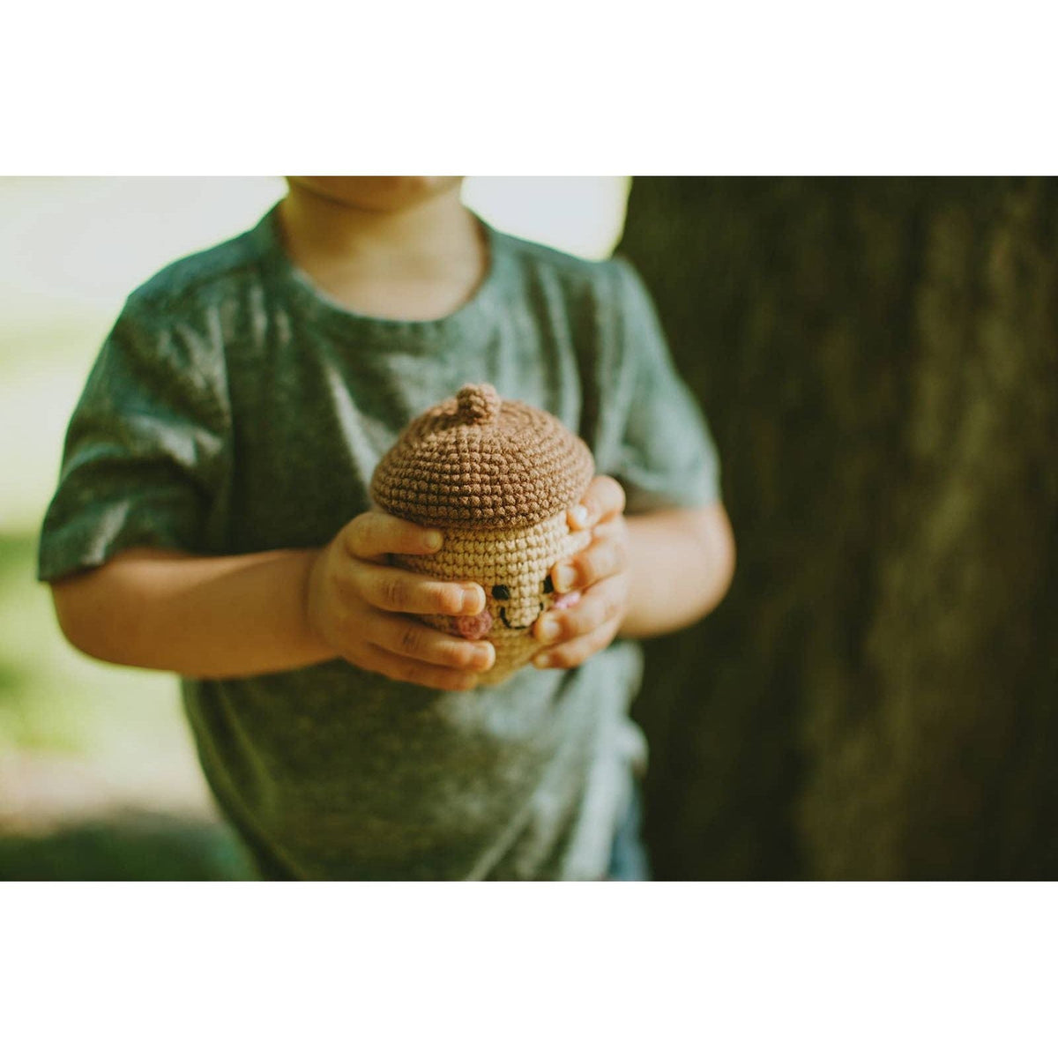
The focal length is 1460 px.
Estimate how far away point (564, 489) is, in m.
0.59
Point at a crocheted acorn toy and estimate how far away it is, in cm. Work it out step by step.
Position in the image: (490, 510)
Endpoints: (465, 387), (522, 665)
Apparent size = √((522 − 465)² + (665 − 387)²) = 284 px
True size ≈ 11.3 cm
Distance from the camera = focal length × true size ÷ apparent size = 1460 × 11.3 ÷ 284 = 58.1 cm
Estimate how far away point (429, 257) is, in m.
0.69
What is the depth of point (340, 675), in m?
0.70
